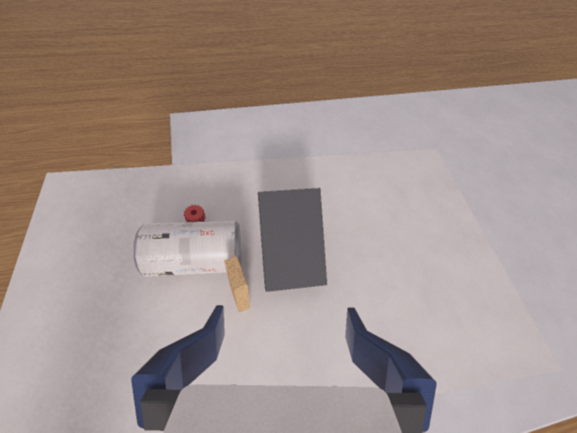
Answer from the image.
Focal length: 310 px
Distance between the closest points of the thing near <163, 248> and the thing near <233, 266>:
0.006m
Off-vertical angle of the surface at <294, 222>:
56 degrees
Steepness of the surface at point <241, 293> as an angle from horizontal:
90 degrees
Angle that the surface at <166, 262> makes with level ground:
56 degrees
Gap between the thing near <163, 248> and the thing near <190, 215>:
0.021m
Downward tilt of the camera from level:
57 degrees
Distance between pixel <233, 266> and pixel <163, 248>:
0.092m
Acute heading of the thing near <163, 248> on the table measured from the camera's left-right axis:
5 degrees
